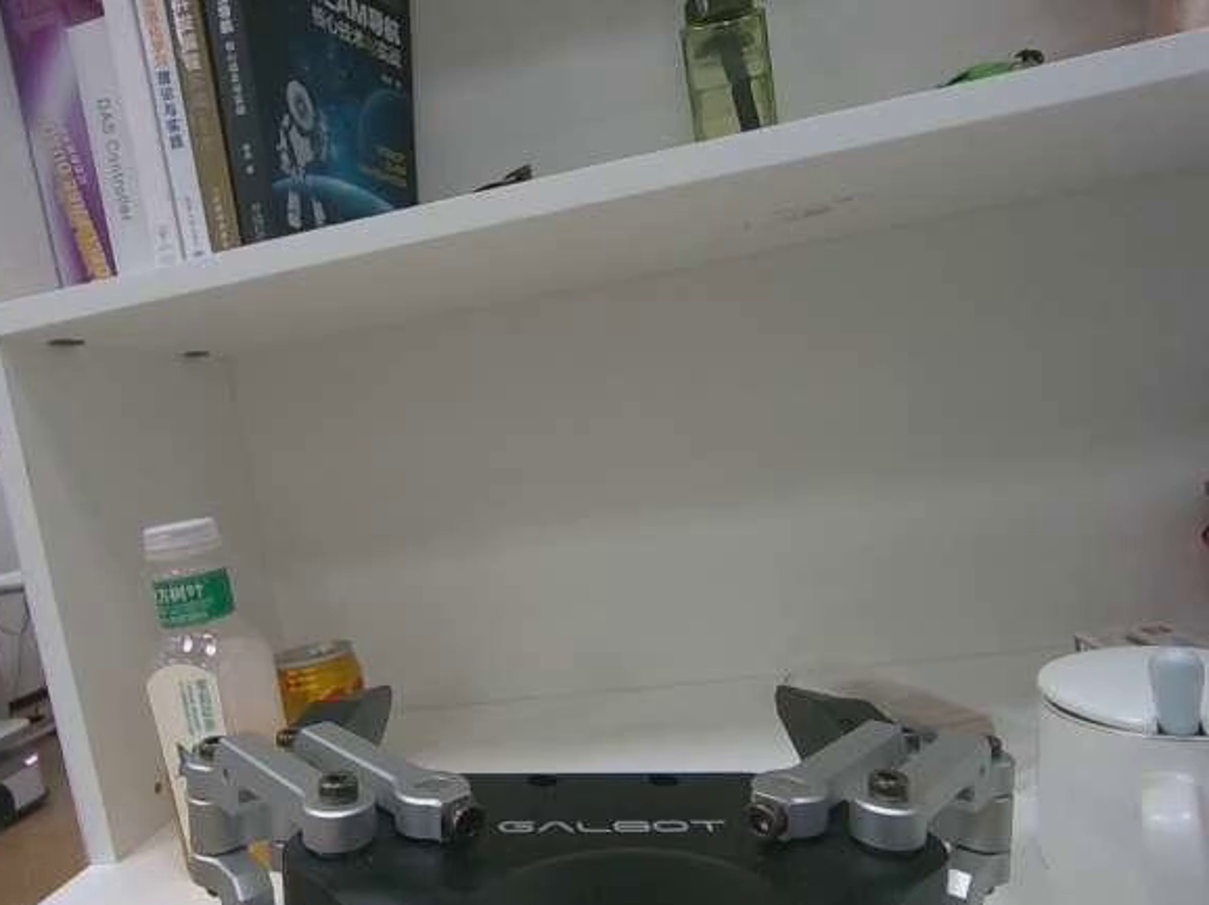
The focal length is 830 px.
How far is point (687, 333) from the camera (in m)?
0.627
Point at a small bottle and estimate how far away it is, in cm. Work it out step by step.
Location: (728, 61)
Endpoints: (688, 71), (771, 60)
Apparent size = √((771 − 688)² + (71 − 60)²) = 84 px
True size ≈ 4.6 cm
Distance = focal length × true size ÷ apparent size = 830 × 4.6 ÷ 84 = 45.5 cm
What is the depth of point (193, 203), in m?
0.493
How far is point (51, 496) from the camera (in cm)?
49.5
